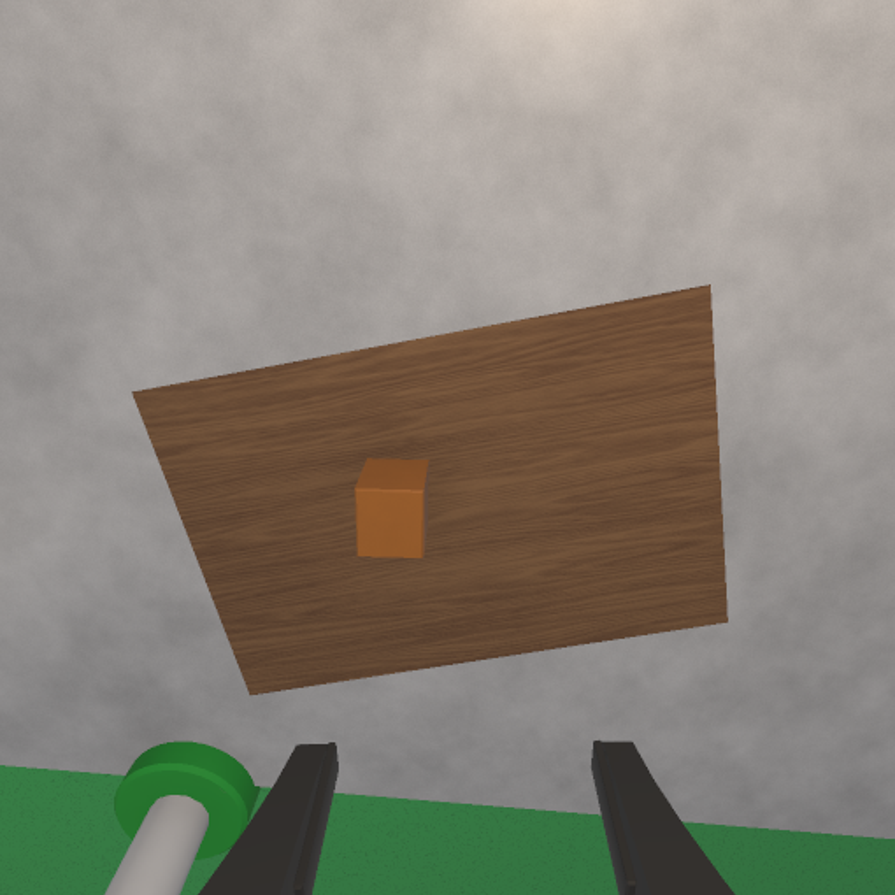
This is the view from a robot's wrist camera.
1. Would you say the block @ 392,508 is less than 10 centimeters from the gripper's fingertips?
No.
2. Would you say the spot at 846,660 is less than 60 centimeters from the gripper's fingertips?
Yes.
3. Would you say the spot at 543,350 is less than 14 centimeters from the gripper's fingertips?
No.
